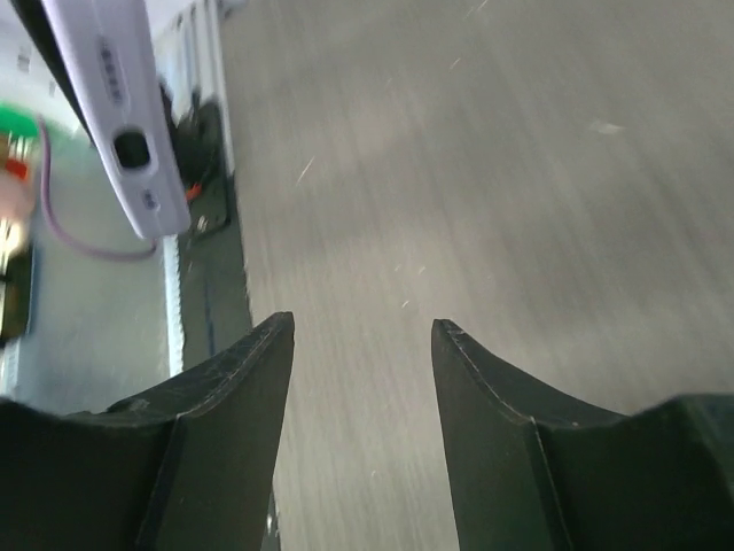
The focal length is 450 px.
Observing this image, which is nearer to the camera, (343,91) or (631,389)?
(631,389)

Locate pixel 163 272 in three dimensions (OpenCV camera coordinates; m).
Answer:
(-0.261, -0.003, 0.569)

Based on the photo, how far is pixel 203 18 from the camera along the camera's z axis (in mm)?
673

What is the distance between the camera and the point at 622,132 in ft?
1.125

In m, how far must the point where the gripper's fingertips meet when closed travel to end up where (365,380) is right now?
0.258

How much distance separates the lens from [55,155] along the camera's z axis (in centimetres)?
79.7

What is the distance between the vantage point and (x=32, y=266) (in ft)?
2.389

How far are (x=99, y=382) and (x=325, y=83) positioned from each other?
18.58 inches

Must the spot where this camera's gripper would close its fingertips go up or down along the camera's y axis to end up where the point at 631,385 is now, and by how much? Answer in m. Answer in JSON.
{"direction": "down", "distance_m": 0.056}

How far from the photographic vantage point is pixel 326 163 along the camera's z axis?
482 mm

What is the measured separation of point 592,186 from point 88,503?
0.370 m

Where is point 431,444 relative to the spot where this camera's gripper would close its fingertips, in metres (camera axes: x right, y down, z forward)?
(0.053, 0.116, 0.205)

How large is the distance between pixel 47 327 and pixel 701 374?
0.796 m

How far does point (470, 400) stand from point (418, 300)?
0.979 ft

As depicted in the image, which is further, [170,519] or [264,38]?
[264,38]

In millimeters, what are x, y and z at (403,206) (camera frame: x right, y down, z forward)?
(32, -65, 422)

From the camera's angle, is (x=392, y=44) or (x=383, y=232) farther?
(x=392, y=44)

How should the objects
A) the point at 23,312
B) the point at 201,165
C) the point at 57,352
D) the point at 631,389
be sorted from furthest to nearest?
1. the point at 23,312
2. the point at 57,352
3. the point at 201,165
4. the point at 631,389

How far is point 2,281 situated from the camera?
2.433 feet

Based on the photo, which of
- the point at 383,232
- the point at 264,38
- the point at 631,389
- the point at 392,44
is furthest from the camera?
the point at 264,38

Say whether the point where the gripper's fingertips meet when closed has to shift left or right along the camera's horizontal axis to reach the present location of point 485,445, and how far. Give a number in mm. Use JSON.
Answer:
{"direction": "right", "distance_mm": 24}

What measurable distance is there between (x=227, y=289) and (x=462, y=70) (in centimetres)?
33.5

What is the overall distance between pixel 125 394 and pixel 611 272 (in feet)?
1.786

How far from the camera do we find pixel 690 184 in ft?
1.023

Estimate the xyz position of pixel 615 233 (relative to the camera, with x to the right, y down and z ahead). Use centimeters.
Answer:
(18.1, -3.0, 32.8)

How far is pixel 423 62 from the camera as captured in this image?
45.3 cm

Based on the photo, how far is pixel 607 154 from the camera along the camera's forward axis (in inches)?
13.57
